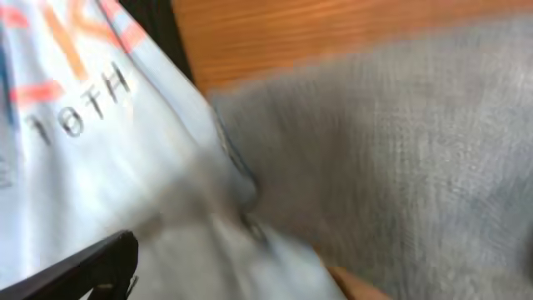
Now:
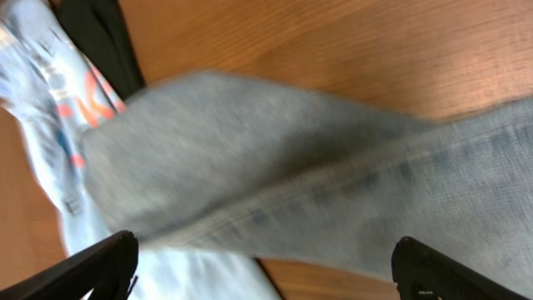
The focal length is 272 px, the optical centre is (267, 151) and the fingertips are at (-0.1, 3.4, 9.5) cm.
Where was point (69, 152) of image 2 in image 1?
[9, 82]
